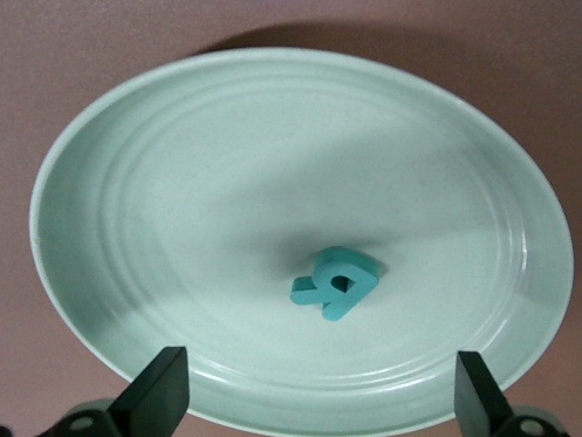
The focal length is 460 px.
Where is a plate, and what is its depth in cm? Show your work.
Position in the image: (192, 193)
Edge pixels: (32, 243), (570, 243)
Apparent span = 570 - 32 = 538 px
True span ≈ 18.6 cm
Depth = focal length × true span / apparent span = 460 × 18.6 / 538 = 15.9 cm
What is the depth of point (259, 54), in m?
0.117
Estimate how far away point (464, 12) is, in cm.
13.6
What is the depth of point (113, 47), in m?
0.145
